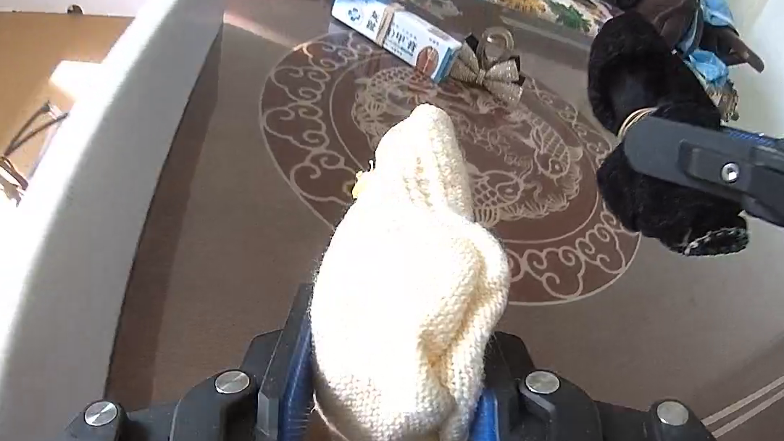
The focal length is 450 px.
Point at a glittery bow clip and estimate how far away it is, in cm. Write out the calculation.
Location: (494, 64)
Opposite edges: (462, 45), (523, 75)
Apparent size = √((523 − 462)² + (75 − 45)²) = 68 px
Real size ≈ 6.8 cm
Depth = focal length × real size / apparent size = 450 × 6.8 / 68 = 45.0 cm
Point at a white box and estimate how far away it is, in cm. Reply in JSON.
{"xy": [131, 109], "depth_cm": 17.4}
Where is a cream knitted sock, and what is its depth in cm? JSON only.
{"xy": [414, 283], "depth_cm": 9.8}
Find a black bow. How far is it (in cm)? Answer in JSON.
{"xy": [646, 70], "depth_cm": 14.9}
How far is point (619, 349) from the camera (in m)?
0.263
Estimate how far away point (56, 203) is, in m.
0.112
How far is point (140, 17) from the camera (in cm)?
19.2
